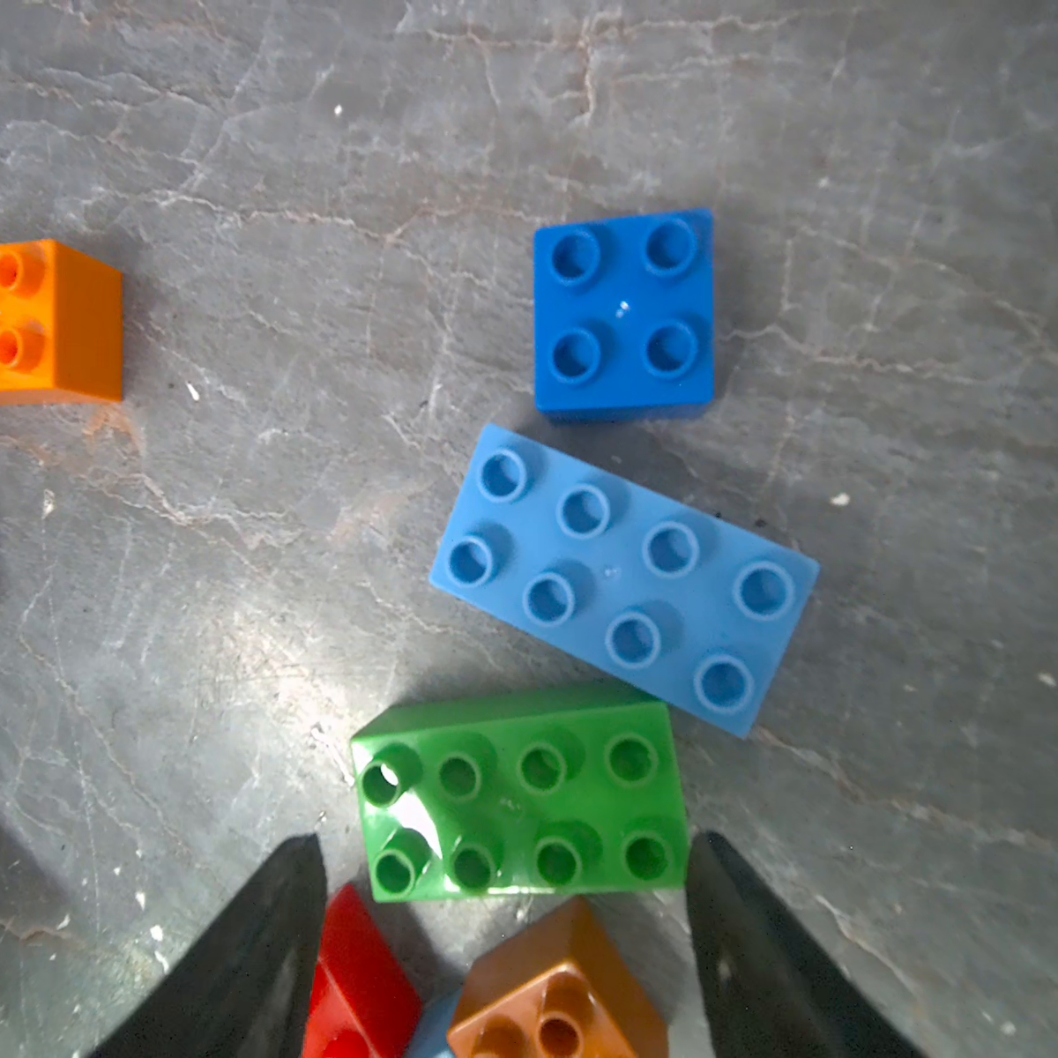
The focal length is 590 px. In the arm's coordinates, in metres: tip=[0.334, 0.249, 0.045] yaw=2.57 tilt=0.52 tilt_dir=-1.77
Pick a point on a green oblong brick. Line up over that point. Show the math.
Green oblong brick: pixel (525, 798)
Where the gripper would land: (523, 820)
Error right in the image ≈ 0.001 m
Error up in the image ≈ 0.004 m
Image right, in the arm's axes = (cos(yaw), sin(yaw)) = (cos(2.57), sin(2.57)) = (-0.841, 0.541)
Image up, in the arm's axes = (-sin(yaw), cos(yaw)) = (-0.541, -0.841)
Move = error right * image right + error up * image up = 0.001 * (-0.841, 0.541) + 0.004 * (-0.541, -0.841) = (-0.003, -0.003) m
Goal = tip + move = (0.334, 0.249) + (-0.003, -0.003) = (0.331, 0.246) m
Distance to move = sqrt((-0.003)^2 + (-0.003)^2) = 0.004 m
Already lined up (within 0.02 m)? 0.004 < 0.02, so yes
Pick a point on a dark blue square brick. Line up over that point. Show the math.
Dark blue square brick: pixel (624, 310)
Where the gripper would land: (523, 820)
Error right in the image ≈ 0.018 m
Error up in the image ≈ 0.088 m
Image right, in the arm's axes = (cos(yaw), sin(yaw)) = (cos(2.57), sin(2.57)) = (-0.841, 0.541)
Image up, in the arm's axes = (-sin(yaw), cos(yaw)) = (-0.541, -0.841)
Move = error right * image right + error up * image up = 0.018 * (-0.841, 0.541) + 0.088 * (-0.541, -0.841) = (-0.063, -0.064) m
Goal = tip + move = (0.334, 0.249) + (-0.063, -0.064) = (0.271, 0.185) m
Distance to move = sqrt((-0.063)^2 + (-0.064)^2) = 0.090 m
Already lined up (within 0.02 m)? 0.090 >= 0.02, so no
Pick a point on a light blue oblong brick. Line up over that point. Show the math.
Light blue oblong brick: pixel (624, 578)
Where the gripper would land: (523, 820)
Error right in the image ≈ 0.019 m
Error up in the image ≈ 0.043 m
Image right, in the arm's axes = (cos(yaw), sin(yaw)) = (cos(2.57), sin(2.57)) = (-0.841, 0.541)
Image up, in the arm's axes = (-sin(yaw), cos(yaw)) = (-0.541, -0.841)
Move = error right * image right + error up * image up = 0.019 * (-0.841, 0.541) + 0.043 * (-0.541, -0.841) = (-0.039, -0.026) m
Goal = tip + move = (0.334, 0.249) + (-0.039, -0.026) = (0.295, 0.223) m
Distance to move = sqrt((-0.039)^2 + (-0.026)^2) = 0.047 m
Already lined up (within 0.02 m)? 0.047 >= 0.02, so no
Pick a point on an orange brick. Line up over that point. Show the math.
Orange brick: pixel (6, 321)
Where the gripper would land: (523, 820)
Error right in the image ≈ -0.122 m
Error up in the image ≈ 0.096 m
Image right, in the arm's axes = (cos(yaw), sin(yaw)) = (cos(2.57), sin(2.57)) = (-0.841, 0.541)
Image up, in the arm's axes = (-sin(yaw), cos(yaw)) = (-0.541, -0.841)
Move = error right * image right + error up * image up = -0.122 * (-0.841, 0.541) + 0.096 * (-0.541, -0.841) = (0.051, -0.147) m
Goal = tip + move = (0.334, 0.249) + (0.051, -0.147) = (0.385, 0.102) m
Distance to move = sqrt(0.051^2 + (-0.147)^2) = 0.156 m
Already lined up (within 0.02 m)? 0.156 >= 0.02, so no
